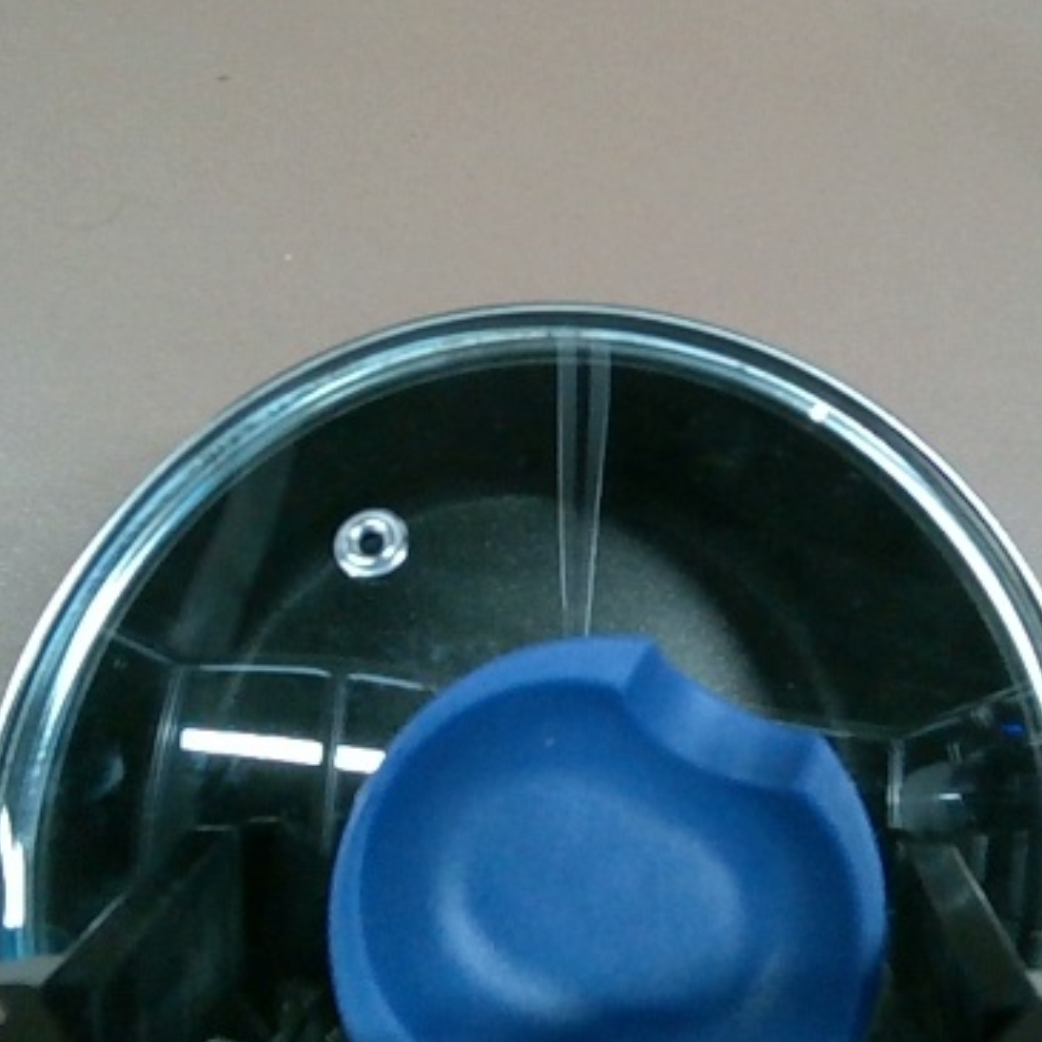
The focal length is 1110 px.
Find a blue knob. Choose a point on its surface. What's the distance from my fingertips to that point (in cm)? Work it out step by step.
Where the fingertips would meet: pixel (573, 904), depth ≈ 16.4 cm
Blue knob: pixel (612, 903), depth ≈ 12.5 cm
Forward = object depth - fingertip depth = 12.5 - 16.4 = -3.9 cm
Right of the fingertips ≈ 0.7 cm
Down from the fingertips ≈ -1.5 cm
Total distance = sqrt(forward^2 + right^2 + down^2) = sqrt((-3.9)^2 + 0.7^2 + (-1.5)^2) = 4.2 cm
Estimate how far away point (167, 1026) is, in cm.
12.6
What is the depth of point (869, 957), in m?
0.123
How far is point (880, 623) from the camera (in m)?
0.214
